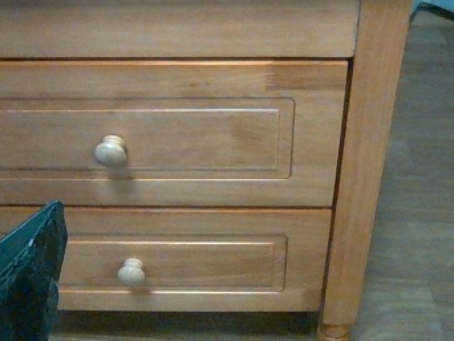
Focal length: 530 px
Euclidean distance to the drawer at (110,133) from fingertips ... 35.6 cm
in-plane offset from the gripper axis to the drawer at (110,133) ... 10.9 cm left; 17.7 cm down
